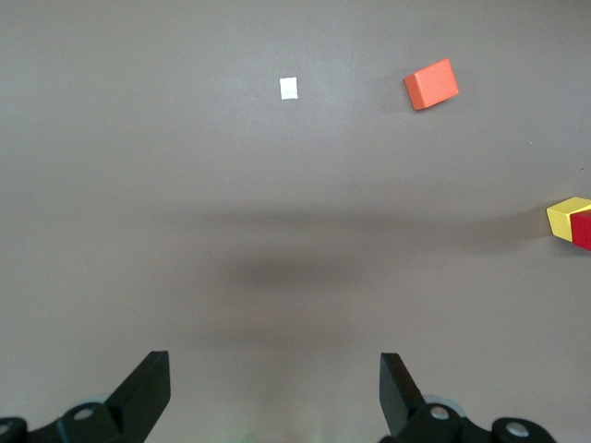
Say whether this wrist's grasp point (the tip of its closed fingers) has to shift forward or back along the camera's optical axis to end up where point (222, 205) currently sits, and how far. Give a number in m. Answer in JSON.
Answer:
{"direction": "forward", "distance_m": 0.401}

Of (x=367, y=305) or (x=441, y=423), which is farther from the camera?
(x=367, y=305)

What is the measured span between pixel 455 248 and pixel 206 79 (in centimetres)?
46.9

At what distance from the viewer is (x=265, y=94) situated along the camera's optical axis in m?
0.525

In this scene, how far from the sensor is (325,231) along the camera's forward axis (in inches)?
22.66

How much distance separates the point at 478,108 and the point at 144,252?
1.862 ft

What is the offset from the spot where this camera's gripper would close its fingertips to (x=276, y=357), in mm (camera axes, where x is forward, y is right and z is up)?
(468, -28, -172)

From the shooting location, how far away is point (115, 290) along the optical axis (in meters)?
0.600

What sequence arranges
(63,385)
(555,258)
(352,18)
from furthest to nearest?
(63,385) > (555,258) > (352,18)

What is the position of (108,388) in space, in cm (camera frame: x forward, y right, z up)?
(64.4, -34.5, -29.6)

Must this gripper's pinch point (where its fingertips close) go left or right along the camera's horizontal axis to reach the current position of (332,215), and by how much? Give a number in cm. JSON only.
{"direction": "right", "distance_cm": 6.5}

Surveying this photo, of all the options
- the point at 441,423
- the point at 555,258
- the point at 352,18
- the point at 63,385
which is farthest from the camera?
the point at 63,385

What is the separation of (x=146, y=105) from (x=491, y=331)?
0.676 meters

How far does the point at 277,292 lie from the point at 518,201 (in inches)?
16.30

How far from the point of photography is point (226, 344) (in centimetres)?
62.6

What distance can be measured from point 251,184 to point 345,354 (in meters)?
0.340

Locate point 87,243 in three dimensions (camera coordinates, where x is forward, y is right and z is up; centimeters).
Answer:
(58.0, -34.5, -2.9)

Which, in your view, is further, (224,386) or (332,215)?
(224,386)

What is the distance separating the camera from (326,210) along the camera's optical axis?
22.34 inches

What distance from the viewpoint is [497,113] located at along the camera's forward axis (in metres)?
0.531

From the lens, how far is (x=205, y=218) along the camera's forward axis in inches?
22.46

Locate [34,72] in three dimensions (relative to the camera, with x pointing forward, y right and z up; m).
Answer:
(0.518, -0.385, 0.223)

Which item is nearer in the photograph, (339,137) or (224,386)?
(339,137)

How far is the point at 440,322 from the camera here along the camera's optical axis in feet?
2.015

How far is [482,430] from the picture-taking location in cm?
10.5

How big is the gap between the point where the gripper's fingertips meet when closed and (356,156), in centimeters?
42.9

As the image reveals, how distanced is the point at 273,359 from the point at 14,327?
1.491 feet
